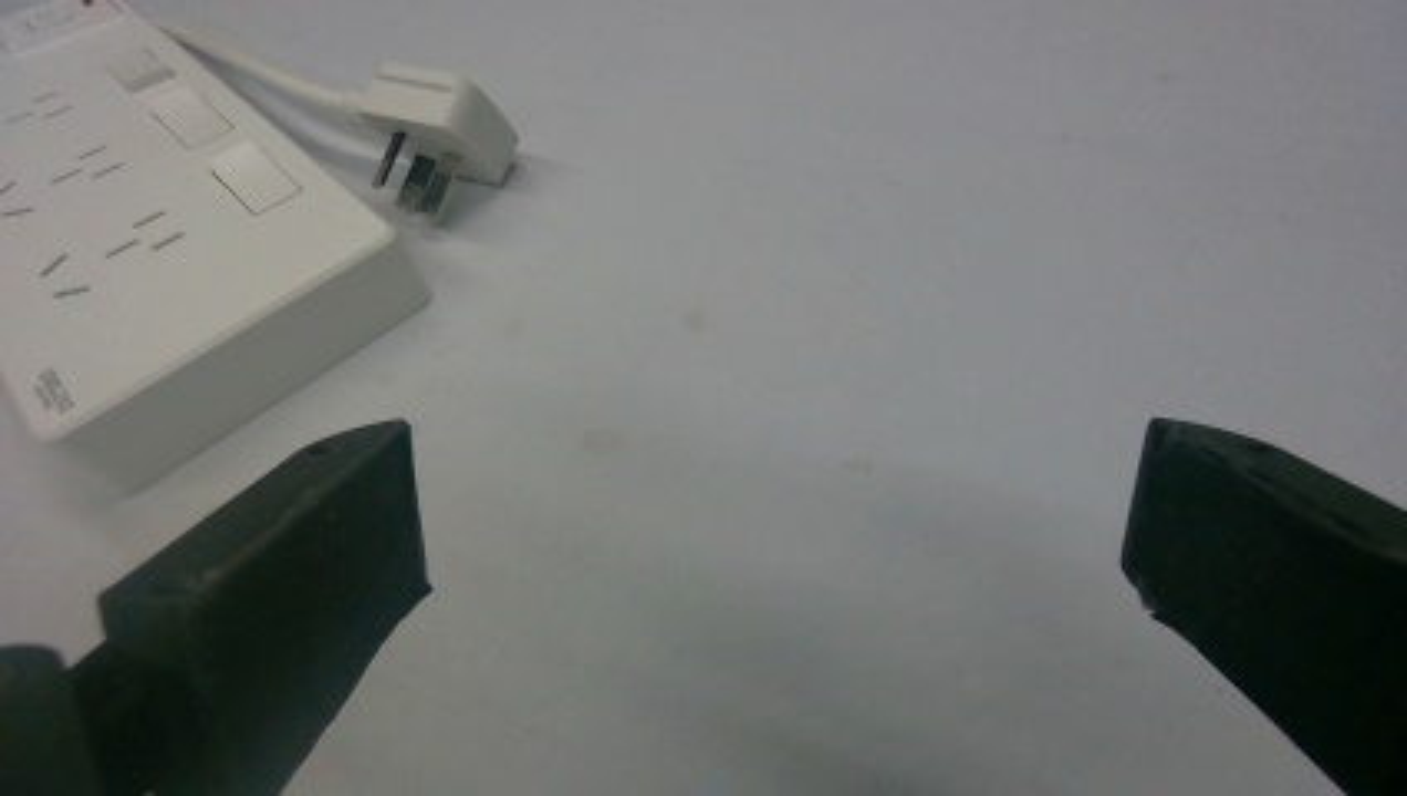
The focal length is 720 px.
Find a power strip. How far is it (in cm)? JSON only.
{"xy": [204, 270], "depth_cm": 18.0}
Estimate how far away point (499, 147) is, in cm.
22.0
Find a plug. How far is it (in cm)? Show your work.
Pixel: (423, 104)
Opposite edges: (424, 214), (446, 73)
Span in the image = √((446 - 424)² + (214 - 73)²) = 143 px
Physical span ≈ 4.0 cm
Depth = focal length × physical span / span in the image = 720 × 4.0 / 143 = 20.1 cm
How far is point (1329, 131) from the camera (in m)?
0.226
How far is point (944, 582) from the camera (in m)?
0.145
